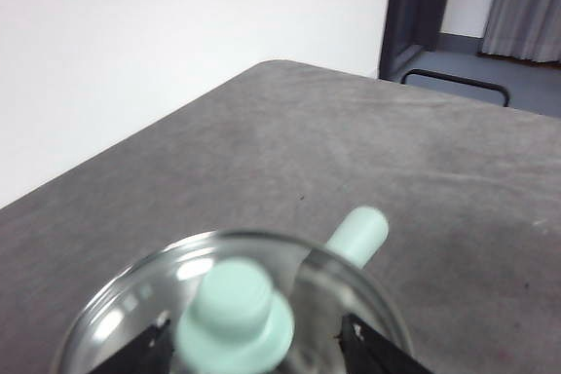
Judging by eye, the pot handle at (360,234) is 30 cm from the camera.
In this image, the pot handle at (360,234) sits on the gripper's right.
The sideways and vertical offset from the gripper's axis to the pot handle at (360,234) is 7 cm right and 4 cm down.
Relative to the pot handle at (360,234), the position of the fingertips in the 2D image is lower.
